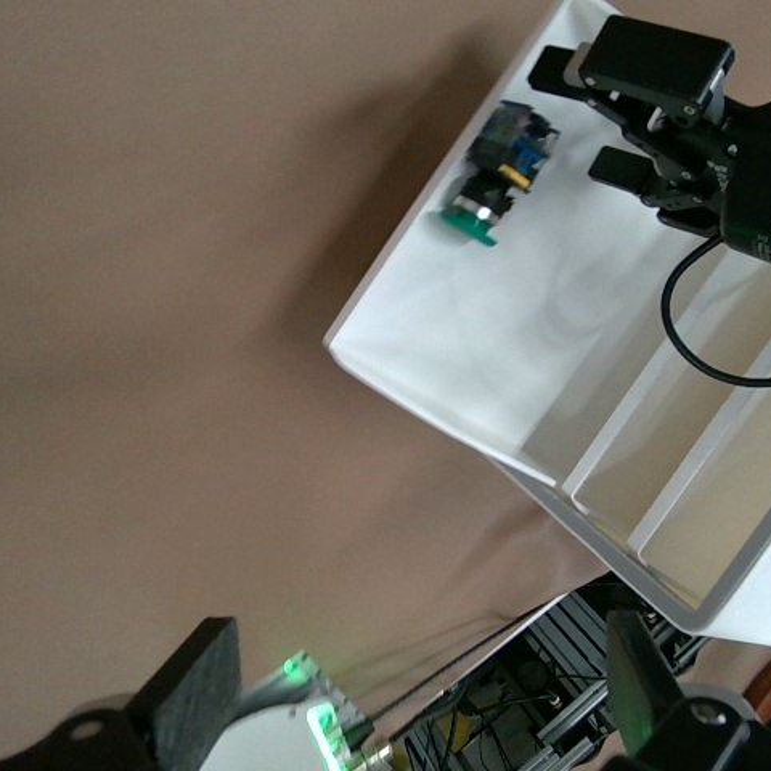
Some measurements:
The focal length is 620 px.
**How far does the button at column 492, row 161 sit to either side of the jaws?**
Right 0.9 inches

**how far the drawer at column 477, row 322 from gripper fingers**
11.7 inches

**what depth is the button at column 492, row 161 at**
13.1 inches

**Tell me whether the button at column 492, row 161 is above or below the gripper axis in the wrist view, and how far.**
Up 6.7 inches

